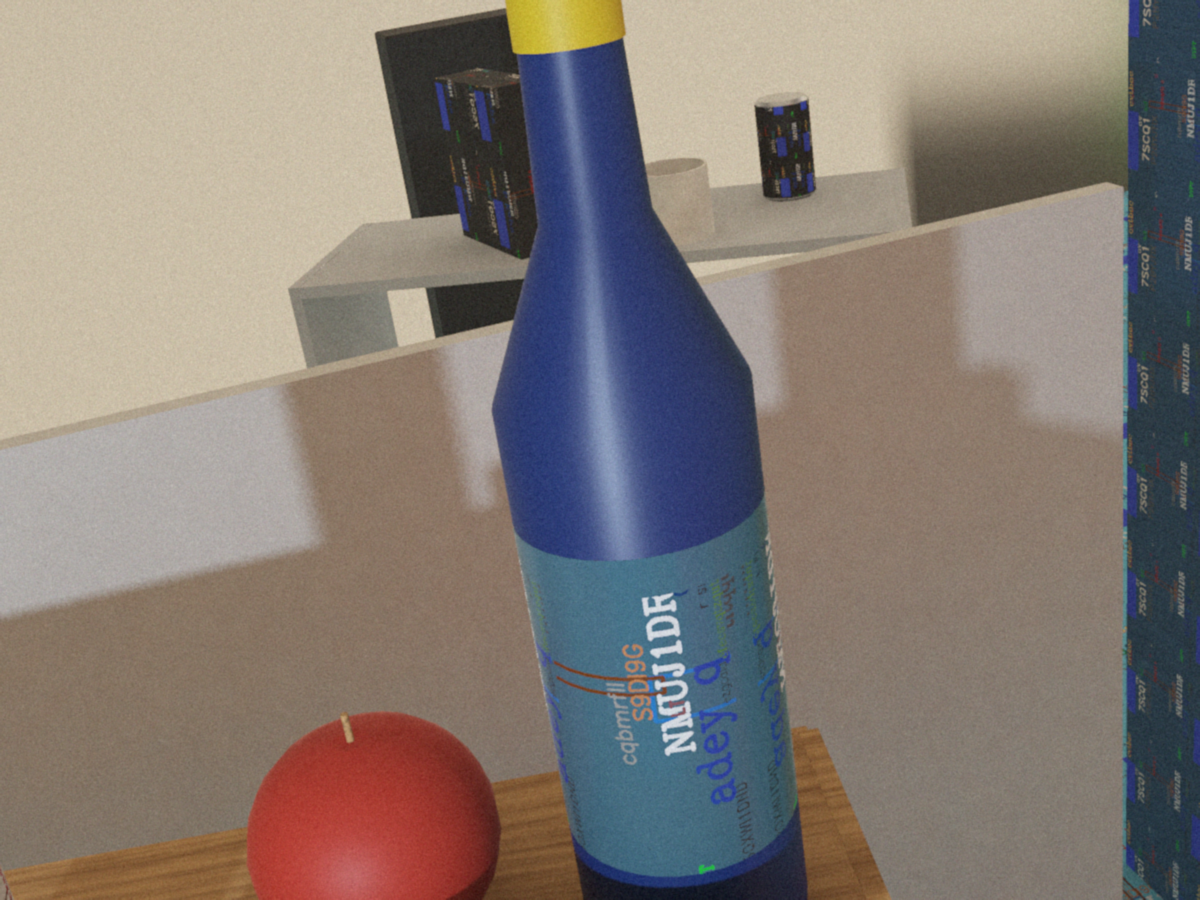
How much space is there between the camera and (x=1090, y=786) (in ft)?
4.061

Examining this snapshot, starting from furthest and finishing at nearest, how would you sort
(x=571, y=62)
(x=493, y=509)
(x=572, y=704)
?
1. (x=493, y=509)
2. (x=572, y=704)
3. (x=571, y=62)

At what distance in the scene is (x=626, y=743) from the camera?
417 millimetres

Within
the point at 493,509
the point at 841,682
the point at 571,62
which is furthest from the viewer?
the point at 841,682

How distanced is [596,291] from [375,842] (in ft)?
0.609

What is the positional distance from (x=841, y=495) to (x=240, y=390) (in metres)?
0.442

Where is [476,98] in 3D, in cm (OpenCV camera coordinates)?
(-14.3, -40.7, 164.6)

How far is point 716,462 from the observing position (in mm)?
389

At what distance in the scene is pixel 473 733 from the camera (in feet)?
3.392

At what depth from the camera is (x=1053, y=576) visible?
1.145 m

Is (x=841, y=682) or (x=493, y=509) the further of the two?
(x=841, y=682)

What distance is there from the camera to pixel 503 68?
2.567 metres

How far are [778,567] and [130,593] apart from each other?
46.0 centimetres

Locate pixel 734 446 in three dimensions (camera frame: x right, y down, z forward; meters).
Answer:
(0.037, -0.001, 0.393)

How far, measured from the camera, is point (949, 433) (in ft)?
3.503

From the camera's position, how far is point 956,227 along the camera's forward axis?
39.74 inches

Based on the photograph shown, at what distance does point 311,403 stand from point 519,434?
1.800 feet

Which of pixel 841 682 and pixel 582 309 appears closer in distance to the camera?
pixel 582 309

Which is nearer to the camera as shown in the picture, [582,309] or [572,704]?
[582,309]

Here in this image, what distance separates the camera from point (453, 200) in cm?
262.2

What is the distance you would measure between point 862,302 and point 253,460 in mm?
434

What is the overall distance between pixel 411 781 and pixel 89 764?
0.589m

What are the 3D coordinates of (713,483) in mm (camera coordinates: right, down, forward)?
(31, 9, 390)
